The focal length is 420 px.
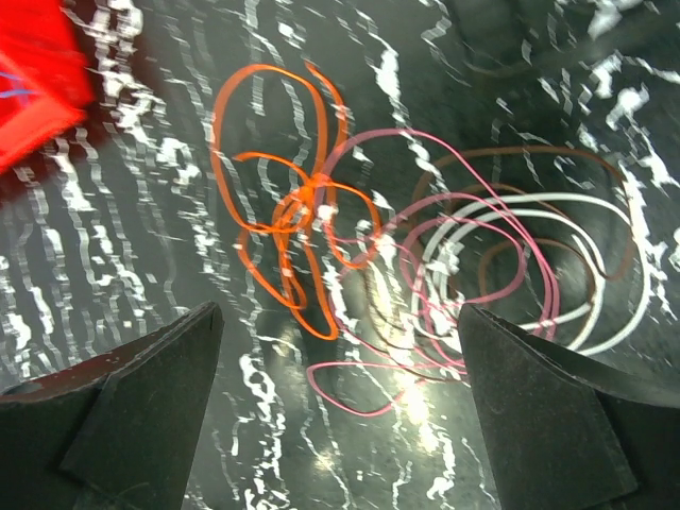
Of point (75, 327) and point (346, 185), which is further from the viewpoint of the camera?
point (75, 327)

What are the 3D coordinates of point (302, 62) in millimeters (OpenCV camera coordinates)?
(-29, -138, 289)

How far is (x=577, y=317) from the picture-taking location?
0.244 meters

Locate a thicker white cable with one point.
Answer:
[579, 198]

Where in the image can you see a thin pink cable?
(425, 136)

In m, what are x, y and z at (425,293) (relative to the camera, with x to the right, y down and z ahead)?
(0.054, 0.023, 0.279)

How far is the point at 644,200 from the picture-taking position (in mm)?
224

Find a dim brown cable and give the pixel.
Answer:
(553, 151)

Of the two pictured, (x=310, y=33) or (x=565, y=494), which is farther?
(x=310, y=33)

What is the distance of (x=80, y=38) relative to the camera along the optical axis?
0.368 meters

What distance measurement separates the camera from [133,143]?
36.1 cm

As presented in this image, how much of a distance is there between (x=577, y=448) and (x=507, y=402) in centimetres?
3.1

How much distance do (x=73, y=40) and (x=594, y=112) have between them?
1.380 feet

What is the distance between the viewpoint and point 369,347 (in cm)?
30.0

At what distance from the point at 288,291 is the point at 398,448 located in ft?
0.465

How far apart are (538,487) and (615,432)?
0.114ft

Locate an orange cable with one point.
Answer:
[298,207]

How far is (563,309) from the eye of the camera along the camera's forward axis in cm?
24.7

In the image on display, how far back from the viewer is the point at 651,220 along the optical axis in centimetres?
22.4

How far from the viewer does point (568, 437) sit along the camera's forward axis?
0.078 meters
